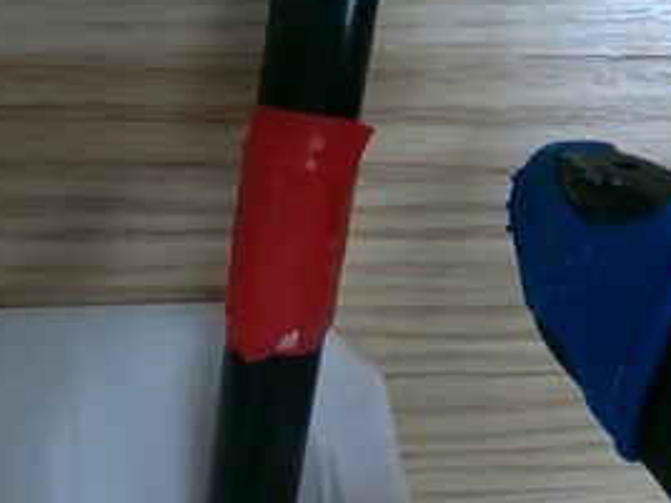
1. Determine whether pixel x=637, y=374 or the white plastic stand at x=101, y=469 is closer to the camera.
Pixel x=637, y=374, it seems.
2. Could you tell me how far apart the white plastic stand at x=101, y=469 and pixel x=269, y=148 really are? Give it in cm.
Approximately 5.7 cm.
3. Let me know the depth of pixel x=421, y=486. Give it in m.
I'd estimate 0.183 m.
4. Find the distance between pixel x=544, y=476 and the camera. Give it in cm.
It's 18.7 cm away.
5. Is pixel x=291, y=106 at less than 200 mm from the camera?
Yes.
